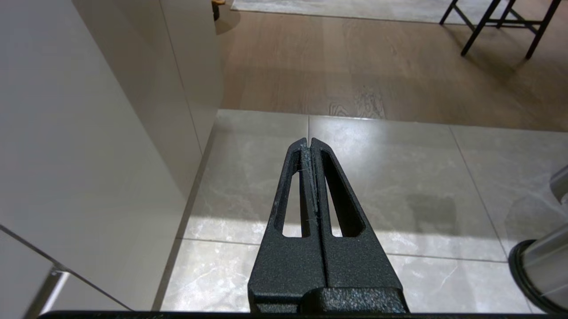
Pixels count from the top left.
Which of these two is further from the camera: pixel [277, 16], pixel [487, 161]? Pixel [277, 16]
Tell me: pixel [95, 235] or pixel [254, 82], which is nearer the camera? Pixel [95, 235]
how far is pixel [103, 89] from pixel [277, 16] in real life Approx. 5.9 ft
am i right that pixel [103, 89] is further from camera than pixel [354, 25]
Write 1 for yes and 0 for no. 0
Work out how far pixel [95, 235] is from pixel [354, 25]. Approx. 6.5 ft
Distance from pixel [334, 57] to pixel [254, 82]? Approx. 1.7 ft
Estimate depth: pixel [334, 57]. Approx. 5.4 ft
